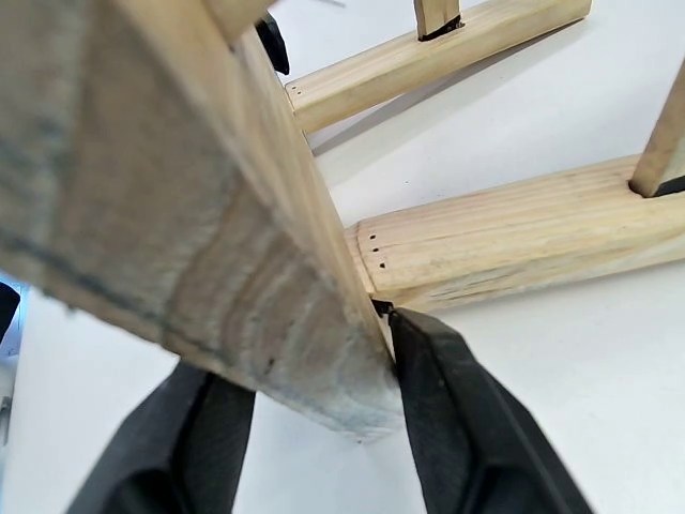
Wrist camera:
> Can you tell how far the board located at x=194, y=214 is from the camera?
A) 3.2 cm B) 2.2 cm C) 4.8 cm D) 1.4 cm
C
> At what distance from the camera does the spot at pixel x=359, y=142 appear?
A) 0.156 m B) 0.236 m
B
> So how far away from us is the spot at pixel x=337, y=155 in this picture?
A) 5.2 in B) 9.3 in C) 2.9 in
B
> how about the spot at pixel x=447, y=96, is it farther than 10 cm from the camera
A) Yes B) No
A
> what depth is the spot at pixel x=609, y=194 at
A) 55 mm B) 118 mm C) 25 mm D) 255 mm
B
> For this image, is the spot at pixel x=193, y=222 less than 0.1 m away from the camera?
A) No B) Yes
B
